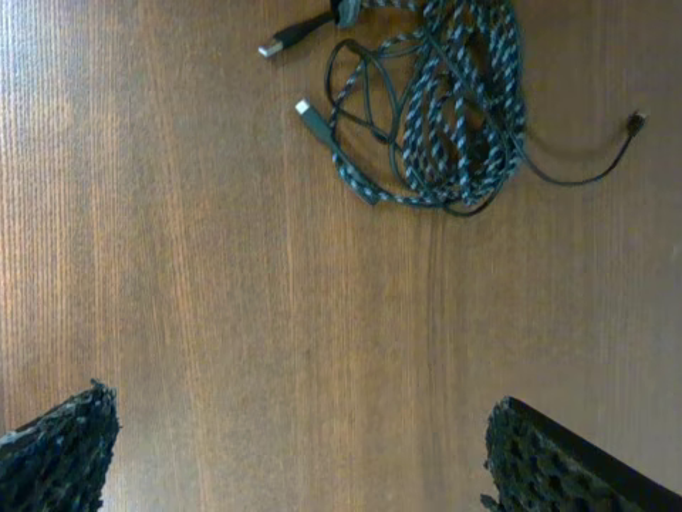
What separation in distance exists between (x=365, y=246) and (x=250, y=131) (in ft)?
0.385

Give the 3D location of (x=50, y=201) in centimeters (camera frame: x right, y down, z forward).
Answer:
(-18.2, -3.4, 27.7)

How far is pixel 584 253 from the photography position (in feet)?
1.367

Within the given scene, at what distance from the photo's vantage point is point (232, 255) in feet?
1.035

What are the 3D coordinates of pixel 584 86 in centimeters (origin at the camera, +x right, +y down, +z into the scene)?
(20.8, -14.5, 40.7)

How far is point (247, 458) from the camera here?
1.070 ft

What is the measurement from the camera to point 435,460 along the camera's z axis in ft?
1.237

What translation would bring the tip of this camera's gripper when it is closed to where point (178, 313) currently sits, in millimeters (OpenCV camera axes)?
(-103, 5, 211)

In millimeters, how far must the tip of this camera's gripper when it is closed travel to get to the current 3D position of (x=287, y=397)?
250

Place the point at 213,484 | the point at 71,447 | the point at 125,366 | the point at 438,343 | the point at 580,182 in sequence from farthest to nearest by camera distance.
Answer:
1. the point at 580,182
2. the point at 438,343
3. the point at 213,484
4. the point at 125,366
5. the point at 71,447

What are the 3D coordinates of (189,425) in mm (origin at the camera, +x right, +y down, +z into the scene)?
(-105, 117, 312)

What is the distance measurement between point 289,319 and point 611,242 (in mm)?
300

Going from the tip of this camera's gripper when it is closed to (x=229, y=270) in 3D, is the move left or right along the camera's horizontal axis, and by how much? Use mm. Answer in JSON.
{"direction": "left", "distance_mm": 70}

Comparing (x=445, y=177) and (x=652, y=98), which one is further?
(x=652, y=98)

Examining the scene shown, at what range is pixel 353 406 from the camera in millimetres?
351

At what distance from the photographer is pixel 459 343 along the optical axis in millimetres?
379

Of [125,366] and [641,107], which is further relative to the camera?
[641,107]

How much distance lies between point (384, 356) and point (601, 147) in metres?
0.267

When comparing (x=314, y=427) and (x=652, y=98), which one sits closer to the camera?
(x=314, y=427)

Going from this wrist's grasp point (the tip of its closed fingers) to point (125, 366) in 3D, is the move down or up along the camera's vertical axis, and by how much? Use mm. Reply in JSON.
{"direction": "down", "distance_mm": 39}

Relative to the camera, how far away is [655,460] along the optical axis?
458 mm

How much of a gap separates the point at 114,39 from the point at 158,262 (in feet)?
0.477

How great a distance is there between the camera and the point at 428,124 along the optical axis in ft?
1.135

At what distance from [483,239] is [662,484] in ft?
1.037

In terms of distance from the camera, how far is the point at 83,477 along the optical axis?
0.083m

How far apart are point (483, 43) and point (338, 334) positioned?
0.809 feet

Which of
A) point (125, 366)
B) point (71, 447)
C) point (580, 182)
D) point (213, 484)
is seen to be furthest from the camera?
point (580, 182)
